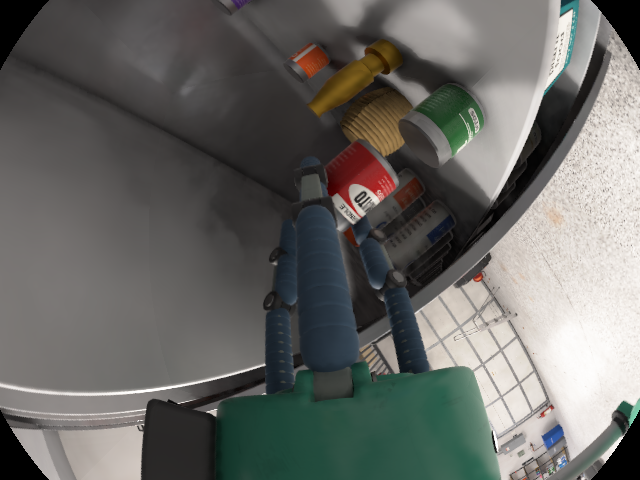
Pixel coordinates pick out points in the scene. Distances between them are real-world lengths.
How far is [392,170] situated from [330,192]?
0.046 metres

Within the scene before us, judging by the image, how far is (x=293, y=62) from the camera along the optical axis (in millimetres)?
247

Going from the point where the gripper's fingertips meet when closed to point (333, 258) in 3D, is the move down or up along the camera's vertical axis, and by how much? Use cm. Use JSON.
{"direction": "down", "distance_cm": 2.9}

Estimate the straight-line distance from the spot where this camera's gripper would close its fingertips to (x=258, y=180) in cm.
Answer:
60.8

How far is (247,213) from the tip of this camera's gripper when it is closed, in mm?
377

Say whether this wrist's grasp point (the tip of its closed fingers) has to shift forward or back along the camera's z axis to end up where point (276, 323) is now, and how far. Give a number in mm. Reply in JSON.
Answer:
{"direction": "back", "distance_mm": 53}

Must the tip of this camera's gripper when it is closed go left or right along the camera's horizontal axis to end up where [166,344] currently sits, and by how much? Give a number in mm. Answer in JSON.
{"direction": "left", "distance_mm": 152}

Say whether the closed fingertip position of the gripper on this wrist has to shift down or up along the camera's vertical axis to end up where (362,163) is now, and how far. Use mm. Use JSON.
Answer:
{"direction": "up", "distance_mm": 28}

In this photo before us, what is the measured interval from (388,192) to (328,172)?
0.046 metres

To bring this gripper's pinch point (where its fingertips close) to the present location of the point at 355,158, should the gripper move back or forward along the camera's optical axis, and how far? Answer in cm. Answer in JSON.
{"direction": "back", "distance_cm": 3.5}

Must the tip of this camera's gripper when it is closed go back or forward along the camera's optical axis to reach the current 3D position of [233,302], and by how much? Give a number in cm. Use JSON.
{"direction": "forward", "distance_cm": 10.9}

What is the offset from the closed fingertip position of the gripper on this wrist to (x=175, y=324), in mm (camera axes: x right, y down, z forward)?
(-155, 114, 12)

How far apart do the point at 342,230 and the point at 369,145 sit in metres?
0.065

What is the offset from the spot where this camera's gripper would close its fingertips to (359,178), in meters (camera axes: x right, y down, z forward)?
(0.026, -0.018, -0.035)

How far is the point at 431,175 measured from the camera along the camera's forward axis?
328mm

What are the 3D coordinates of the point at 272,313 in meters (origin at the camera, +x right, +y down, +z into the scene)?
(-0.029, 0.045, 0.127)

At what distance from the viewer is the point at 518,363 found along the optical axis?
9.601 feet

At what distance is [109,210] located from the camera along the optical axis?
183 mm

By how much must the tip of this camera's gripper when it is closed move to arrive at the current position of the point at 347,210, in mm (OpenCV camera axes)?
(19, 3, -26)

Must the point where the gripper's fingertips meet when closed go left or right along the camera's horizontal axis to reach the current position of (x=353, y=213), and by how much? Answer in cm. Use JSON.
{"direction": "right", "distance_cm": 2.3}
